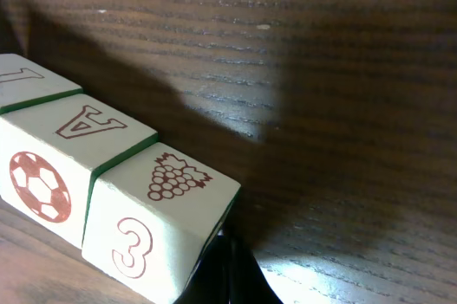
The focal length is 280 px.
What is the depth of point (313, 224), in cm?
8.3
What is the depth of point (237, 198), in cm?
9.0
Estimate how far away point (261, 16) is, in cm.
7.0
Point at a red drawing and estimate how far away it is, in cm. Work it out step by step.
Pixel: (41, 189)
Edge pixels: (15, 153), (65, 220)
Apparent span = sqrt((65 - 15)^2 + (220 - 153)^2) = 84 px
Real span: about 2.2 cm
Distance = focal length * real span / apparent span = 280 * 2.2 / 84 = 7.3 cm
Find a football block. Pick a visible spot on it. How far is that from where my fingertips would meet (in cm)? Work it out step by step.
Where the fingertips would meet: pixel (222, 257), depth: about 9.5 cm
Football block: pixel (66, 138), depth: about 7.3 cm
Forward = object depth - fingertip depth = 7.3 - 9.5 = -2.2 cm
Right of the fingertips: about -4.0 cm
Down from the fingertips: about -3.9 cm
Distance = sqrt(forward^2 + right^2 + down^2) = sqrt((-2.2)^2 + (-4.0)^2 + (-3.9)^2) = 6.0 cm
